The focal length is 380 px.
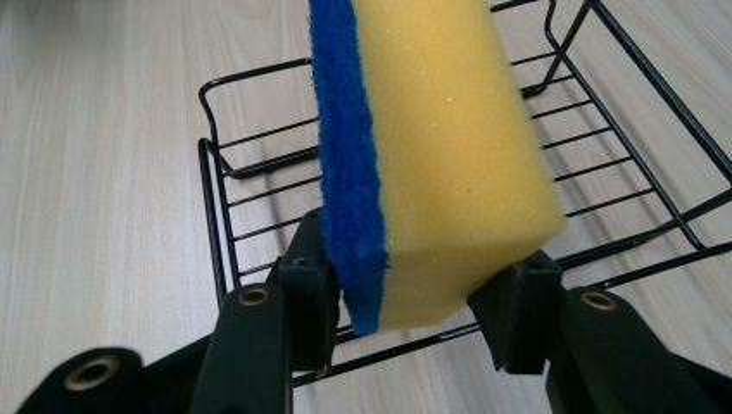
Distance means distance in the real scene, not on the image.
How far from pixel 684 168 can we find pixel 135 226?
0.316m

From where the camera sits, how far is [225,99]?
25.4 centimetres

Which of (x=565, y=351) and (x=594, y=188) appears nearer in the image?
(x=565, y=351)

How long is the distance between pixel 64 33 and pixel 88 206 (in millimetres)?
168

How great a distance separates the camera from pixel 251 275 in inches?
7.91

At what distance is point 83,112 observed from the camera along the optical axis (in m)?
0.259

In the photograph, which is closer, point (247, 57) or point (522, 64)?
point (522, 64)

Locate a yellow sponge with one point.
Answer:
(465,147)

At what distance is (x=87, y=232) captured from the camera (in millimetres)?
220

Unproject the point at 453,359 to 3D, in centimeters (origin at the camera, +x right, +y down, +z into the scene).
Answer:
(4.1, 7.2, 17.7)

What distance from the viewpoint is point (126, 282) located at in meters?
0.205

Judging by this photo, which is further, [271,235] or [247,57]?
[247,57]

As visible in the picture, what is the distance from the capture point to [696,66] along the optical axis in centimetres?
23.8

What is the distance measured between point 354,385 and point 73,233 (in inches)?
7.35

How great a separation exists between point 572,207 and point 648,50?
0.431 ft

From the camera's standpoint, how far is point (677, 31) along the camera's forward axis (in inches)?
9.84

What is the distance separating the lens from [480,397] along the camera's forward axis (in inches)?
6.68

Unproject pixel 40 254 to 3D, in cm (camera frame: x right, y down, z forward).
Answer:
(-18.9, 2.8, 21.6)
